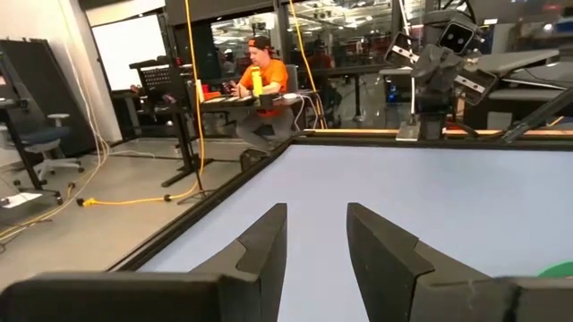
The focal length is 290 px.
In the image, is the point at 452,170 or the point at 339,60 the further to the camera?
the point at 339,60

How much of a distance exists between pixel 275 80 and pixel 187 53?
1.483 metres

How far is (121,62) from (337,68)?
8.907 ft

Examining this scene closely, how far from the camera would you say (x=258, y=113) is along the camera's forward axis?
2.807m

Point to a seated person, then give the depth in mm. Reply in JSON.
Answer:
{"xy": [276, 74], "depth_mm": 2460}

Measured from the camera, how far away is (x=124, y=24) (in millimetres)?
3476

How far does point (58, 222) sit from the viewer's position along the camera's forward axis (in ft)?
7.585

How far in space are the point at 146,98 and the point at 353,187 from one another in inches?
92.66

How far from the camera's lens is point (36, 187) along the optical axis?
285.2cm

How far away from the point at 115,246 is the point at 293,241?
6.366ft

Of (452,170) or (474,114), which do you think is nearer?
(452,170)

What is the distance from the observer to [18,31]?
3604mm

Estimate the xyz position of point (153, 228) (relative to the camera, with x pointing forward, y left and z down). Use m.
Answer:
(2.068, 0.973, 0.465)

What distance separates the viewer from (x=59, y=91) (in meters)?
3.742

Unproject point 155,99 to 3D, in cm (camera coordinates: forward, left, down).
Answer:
(237.4, 110.2, -52.8)

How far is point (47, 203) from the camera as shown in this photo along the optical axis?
104.88 inches

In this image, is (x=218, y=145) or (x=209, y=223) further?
(x=218, y=145)

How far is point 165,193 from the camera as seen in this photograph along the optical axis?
8.597 ft
